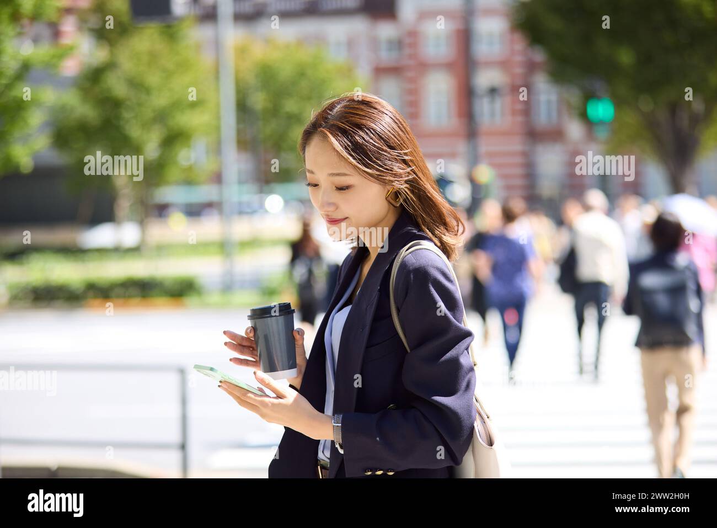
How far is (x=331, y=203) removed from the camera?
76.0 inches

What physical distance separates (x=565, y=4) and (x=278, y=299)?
1126cm

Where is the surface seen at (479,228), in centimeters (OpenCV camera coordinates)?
(188, -55, 1310)

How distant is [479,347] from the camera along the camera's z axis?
11836 millimetres

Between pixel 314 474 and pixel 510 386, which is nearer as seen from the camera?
pixel 314 474

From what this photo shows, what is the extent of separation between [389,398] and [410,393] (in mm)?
47

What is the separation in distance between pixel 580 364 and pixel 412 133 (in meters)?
8.34

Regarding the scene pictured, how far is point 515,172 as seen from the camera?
1828 inches

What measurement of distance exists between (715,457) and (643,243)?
269cm

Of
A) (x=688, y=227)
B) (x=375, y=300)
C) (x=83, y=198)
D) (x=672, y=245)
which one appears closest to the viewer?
(x=375, y=300)

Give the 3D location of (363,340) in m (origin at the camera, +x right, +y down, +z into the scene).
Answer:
(0.01, 0.17, 1.84)

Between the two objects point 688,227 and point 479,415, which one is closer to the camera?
point 479,415

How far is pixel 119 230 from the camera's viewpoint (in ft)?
96.7

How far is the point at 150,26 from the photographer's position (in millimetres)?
26328

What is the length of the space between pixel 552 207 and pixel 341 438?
46.6 m

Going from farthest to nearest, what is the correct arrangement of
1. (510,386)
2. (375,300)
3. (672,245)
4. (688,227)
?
(510,386) > (688,227) > (672,245) > (375,300)

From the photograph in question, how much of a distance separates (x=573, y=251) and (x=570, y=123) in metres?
40.0

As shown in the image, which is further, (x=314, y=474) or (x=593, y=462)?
(x=593, y=462)

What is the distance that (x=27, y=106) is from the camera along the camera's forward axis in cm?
1489

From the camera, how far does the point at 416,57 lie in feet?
153

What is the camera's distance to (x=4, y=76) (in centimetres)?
1467

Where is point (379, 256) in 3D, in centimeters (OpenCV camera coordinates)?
(5, -2, 194)

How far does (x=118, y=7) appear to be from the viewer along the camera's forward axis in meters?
26.8
